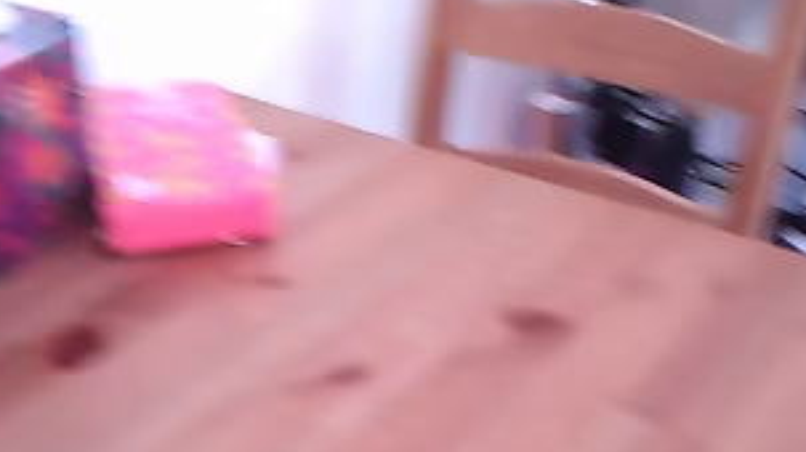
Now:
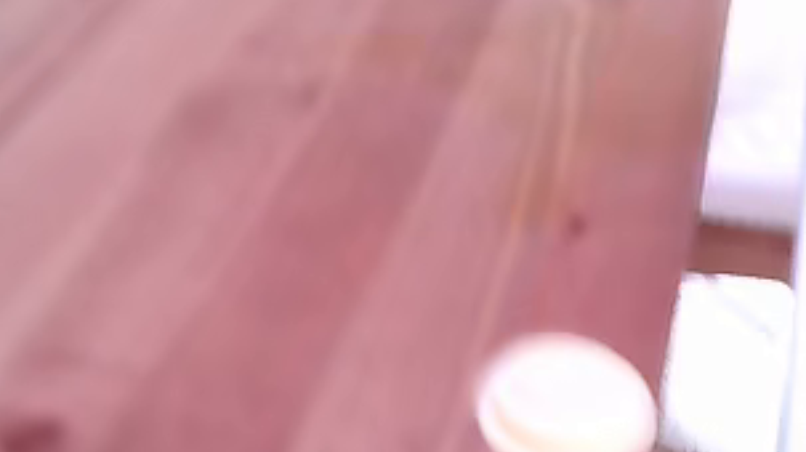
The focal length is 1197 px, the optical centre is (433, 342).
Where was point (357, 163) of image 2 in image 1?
out of view
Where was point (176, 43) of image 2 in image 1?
out of view
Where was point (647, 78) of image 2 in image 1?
out of view
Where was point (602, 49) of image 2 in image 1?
out of view
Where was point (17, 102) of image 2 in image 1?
out of view
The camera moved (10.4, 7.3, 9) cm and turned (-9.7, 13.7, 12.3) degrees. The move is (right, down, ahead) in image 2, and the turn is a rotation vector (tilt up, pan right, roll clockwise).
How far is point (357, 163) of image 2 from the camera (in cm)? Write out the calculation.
In image 1: out of view, so can't triangulate
Estimated depth ≈ 38.1 cm
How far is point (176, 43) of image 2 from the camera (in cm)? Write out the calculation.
In image 1: out of view, so can't triangulate
Estimated depth ≈ 43.6 cm
